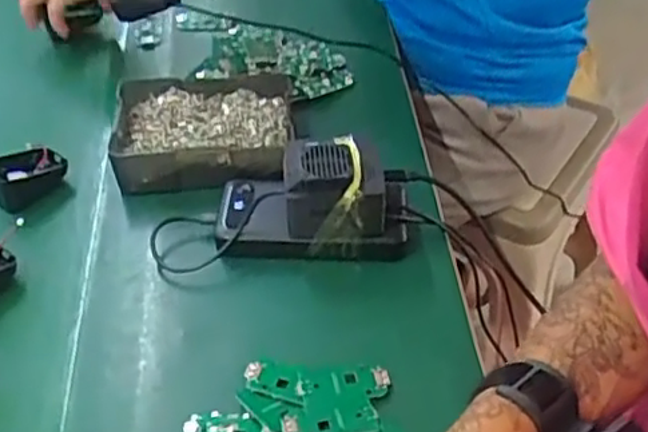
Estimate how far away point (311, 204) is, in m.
0.576
